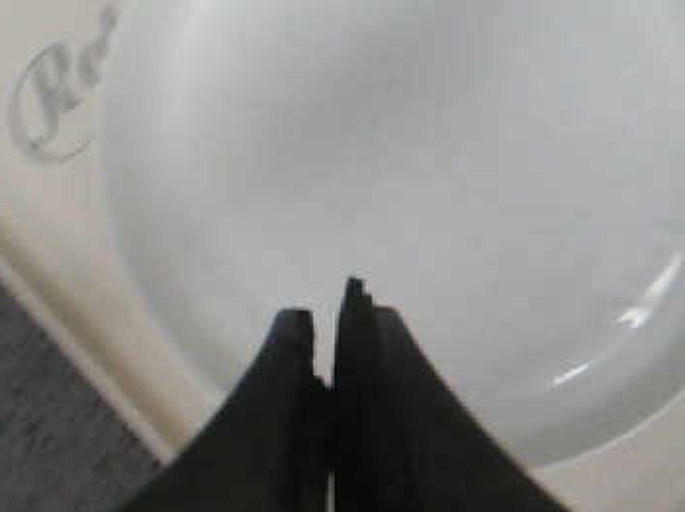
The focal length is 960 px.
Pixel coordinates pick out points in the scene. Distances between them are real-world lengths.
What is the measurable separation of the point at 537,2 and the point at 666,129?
5.0 cm

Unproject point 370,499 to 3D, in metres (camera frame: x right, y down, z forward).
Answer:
(0.003, 0.022, 0.092)

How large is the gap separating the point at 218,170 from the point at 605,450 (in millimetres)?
133

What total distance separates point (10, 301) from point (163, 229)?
5.4cm

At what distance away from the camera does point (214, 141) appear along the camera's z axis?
0.28 meters

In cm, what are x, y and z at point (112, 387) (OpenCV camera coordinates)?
(-6.7, 3.8, 28.6)

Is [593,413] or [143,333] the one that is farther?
[143,333]

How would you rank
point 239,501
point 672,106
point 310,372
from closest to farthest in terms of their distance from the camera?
point 239,501, point 310,372, point 672,106

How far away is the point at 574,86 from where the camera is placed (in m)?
0.27

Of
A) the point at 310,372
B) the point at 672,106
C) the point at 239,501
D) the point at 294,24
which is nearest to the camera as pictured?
the point at 239,501

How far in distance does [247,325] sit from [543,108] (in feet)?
0.34

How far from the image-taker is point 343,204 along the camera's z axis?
0.28 metres

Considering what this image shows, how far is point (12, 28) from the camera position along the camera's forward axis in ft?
0.96

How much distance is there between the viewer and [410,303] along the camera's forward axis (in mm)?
273

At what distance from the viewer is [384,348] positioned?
106 mm

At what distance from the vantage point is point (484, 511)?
76mm

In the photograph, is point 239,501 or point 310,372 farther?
point 310,372

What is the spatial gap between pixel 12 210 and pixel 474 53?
148mm

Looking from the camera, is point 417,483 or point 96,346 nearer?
point 417,483

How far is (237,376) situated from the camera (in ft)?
0.93

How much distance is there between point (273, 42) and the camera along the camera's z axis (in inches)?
10.99

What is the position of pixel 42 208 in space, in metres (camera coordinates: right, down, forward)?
(-0.092, -0.015, 0.294)

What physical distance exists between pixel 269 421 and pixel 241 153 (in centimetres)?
19.6
